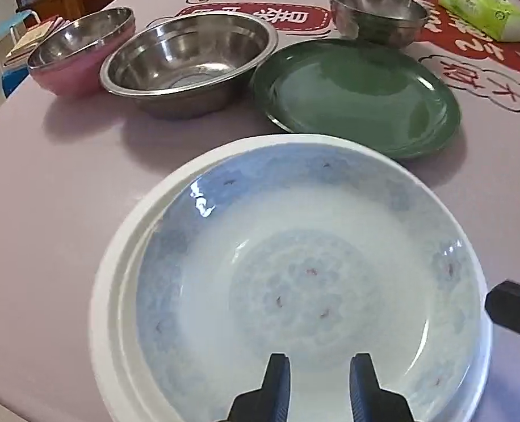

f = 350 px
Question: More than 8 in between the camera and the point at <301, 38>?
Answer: Yes.

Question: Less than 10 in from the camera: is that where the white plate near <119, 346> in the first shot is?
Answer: Yes.

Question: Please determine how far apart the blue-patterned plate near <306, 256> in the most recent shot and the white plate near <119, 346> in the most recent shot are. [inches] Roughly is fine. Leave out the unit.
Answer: 5

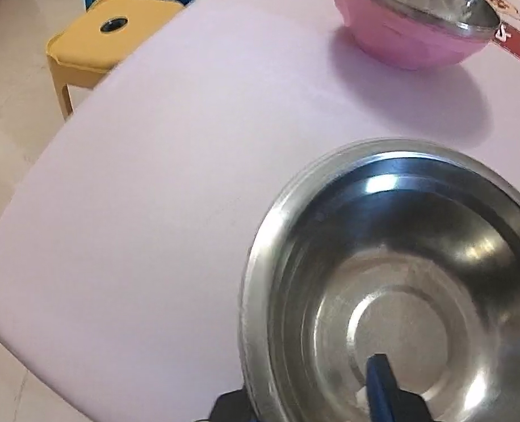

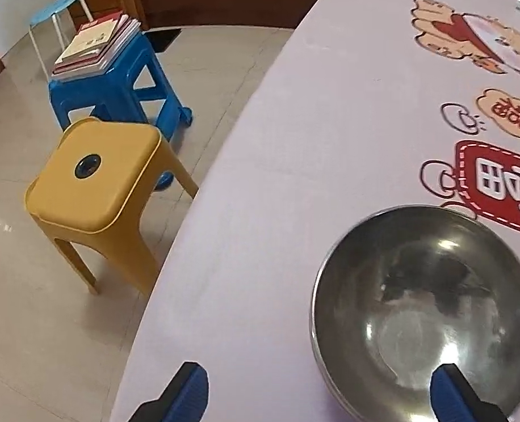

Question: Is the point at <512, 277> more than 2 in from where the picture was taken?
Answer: Yes.

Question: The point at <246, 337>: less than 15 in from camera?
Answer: Yes.

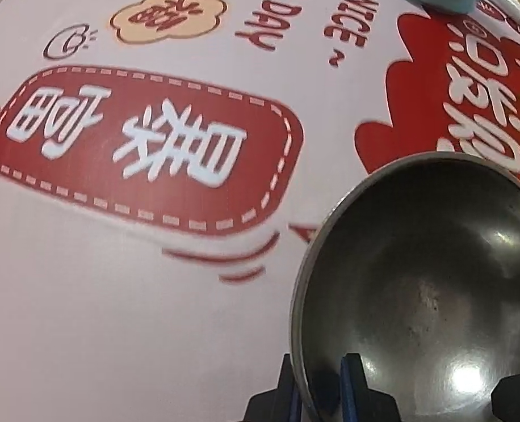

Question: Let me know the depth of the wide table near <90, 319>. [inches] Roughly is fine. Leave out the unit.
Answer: 6

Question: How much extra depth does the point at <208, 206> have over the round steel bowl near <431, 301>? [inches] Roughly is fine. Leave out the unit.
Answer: 2

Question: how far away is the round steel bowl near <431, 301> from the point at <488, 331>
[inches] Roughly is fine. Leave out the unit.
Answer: 1

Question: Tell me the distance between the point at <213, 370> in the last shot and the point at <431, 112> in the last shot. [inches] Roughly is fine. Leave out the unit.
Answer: 8

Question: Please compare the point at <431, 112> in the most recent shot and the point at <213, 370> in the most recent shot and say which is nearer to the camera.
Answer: point at <213, 370> in the most recent shot

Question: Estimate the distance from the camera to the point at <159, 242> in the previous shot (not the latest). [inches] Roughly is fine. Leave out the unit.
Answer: 45

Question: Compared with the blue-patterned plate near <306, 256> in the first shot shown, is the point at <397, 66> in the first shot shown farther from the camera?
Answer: Yes.

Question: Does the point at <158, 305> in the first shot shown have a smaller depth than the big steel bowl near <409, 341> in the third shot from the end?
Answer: No.

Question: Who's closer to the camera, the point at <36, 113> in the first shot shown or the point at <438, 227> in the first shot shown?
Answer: point at <438, 227> in the first shot shown

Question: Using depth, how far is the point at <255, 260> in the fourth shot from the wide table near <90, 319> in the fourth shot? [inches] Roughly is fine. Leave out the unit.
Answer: 3

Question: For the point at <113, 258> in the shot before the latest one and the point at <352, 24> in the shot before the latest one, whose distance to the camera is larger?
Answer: point at <113, 258> in the shot before the latest one

